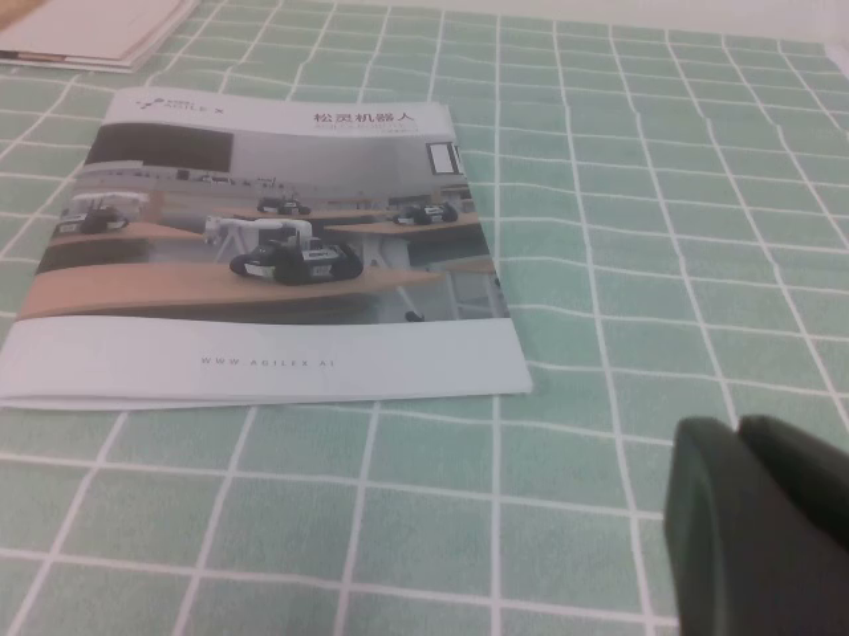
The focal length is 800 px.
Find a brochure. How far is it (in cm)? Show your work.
Pixel: (252, 251)
Endpoints: (45, 251), (484, 238)
Apparent size = √((484 − 45)² + (251 − 238)²) = 439 px
True size ≈ 20.8 cm
Distance from the camera = focal length × true size ÷ apparent size = 800 × 20.8 ÷ 439 = 37.9 cm
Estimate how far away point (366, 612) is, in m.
0.248
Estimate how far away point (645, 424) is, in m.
0.315
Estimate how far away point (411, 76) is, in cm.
57.3
